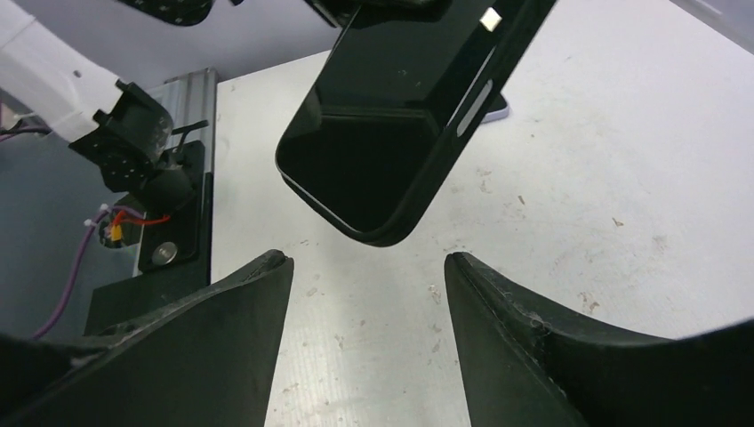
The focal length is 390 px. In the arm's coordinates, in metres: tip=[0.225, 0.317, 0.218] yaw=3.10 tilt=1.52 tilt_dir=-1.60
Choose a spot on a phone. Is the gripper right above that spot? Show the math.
Phone: pixel (420, 66)
Where the gripper would land: (366, 260)
Offset right in the picture ≈ 0.027 m
Offset up in the picture ≈ 0.038 m
Picture right, in the arm's axes = (cos(yaw), sin(yaw)) = (cos(3.10), sin(3.10)) = (-0.999, 0.042)
Picture up, in the arm's axes = (-sin(yaw), cos(yaw)) = (-0.042, -0.999)
Move = offset right · picture right + offset up · picture up = 0.027 · (-0.999, 0.042) + 0.038 · (-0.042, -0.999) = (-0.029, -0.037) m
Target = tip + move = (0.225, 0.317) + (-0.029, -0.037) = (0.196, 0.280) m
Length of the move = √((-0.029)² + (-0.037)²) = 0.047 m
Lined up (within 0.02 m)? 0.047 ≥ 0.02, so no
